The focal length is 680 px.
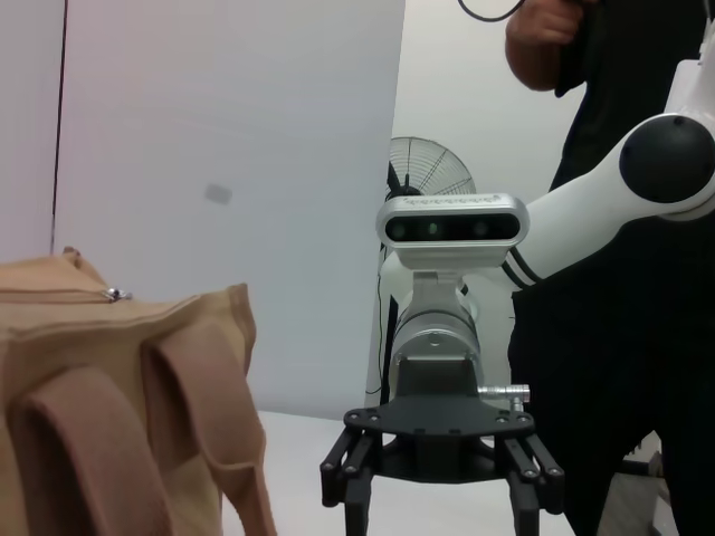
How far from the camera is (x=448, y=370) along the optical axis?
380mm

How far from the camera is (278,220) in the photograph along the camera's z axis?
846mm

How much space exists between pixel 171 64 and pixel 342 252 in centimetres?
30.5

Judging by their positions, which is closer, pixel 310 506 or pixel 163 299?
pixel 310 506

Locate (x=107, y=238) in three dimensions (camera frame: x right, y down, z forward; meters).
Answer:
(-0.303, -0.041, 0.856)

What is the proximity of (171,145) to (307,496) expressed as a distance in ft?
1.469

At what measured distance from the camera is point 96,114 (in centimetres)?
83.2

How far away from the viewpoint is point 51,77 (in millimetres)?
814

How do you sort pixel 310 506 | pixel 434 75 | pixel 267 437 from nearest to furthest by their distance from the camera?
pixel 310 506 < pixel 267 437 < pixel 434 75

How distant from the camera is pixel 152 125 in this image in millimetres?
832

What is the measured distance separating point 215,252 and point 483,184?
225.8cm

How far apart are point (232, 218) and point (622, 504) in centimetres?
262.7

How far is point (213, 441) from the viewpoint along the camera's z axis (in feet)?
0.948

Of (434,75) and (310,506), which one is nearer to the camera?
(310,506)

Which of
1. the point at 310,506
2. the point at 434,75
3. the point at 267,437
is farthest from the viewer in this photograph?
the point at 434,75

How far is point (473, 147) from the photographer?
2.932 m

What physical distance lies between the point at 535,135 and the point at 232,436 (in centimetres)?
282.0

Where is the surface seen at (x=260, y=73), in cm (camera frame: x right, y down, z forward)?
(-10.7, -23.7, 81.8)

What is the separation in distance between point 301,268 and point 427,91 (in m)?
2.218

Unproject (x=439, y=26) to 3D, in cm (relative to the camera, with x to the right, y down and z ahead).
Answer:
(37.3, -102.3, 285.9)

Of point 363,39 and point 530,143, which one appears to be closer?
point 363,39

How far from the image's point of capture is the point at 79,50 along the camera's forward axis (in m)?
0.821

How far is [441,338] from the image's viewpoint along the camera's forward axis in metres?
0.404
